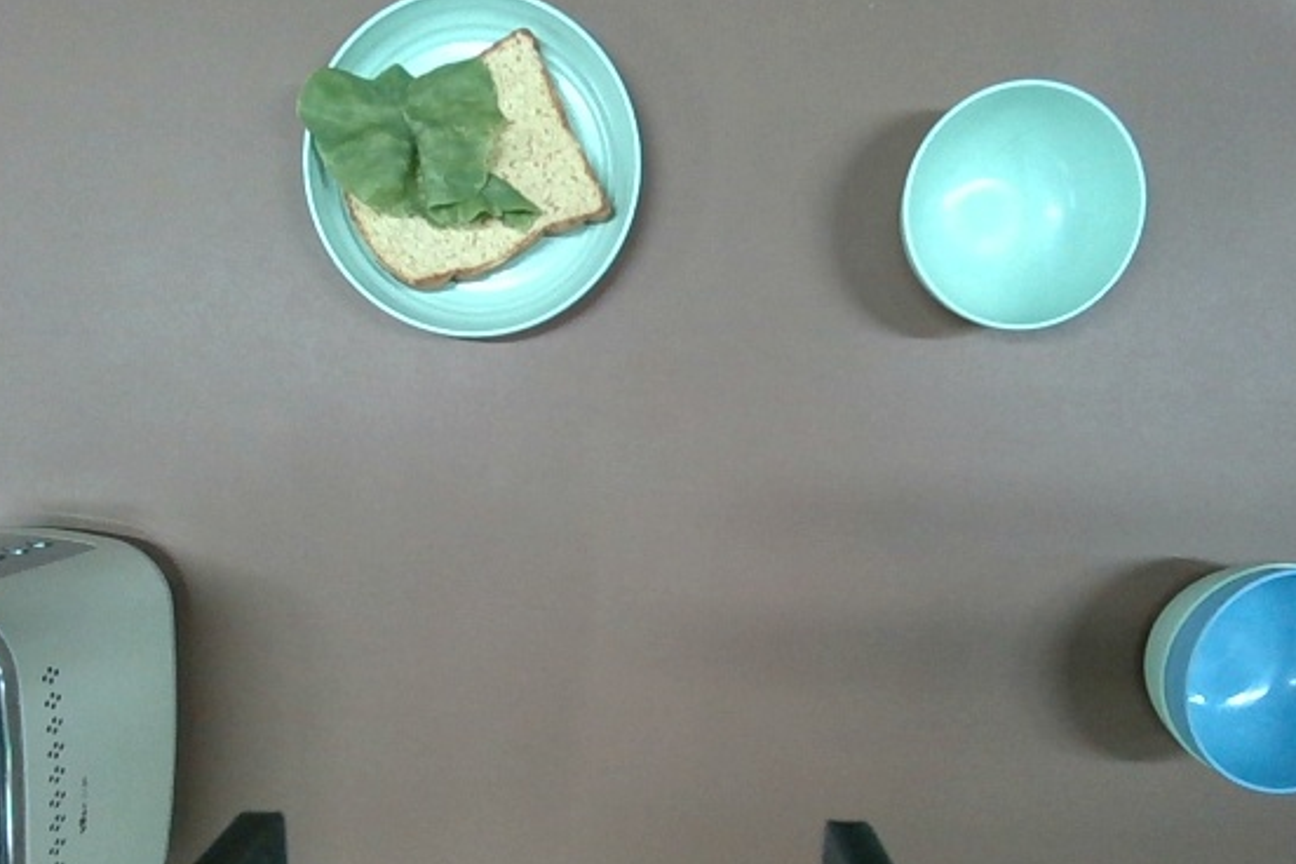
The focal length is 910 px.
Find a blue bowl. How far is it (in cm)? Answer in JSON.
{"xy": [1280, 677], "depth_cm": 57.2}
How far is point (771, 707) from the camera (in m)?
0.601
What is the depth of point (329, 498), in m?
0.588
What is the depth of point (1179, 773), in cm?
60.4
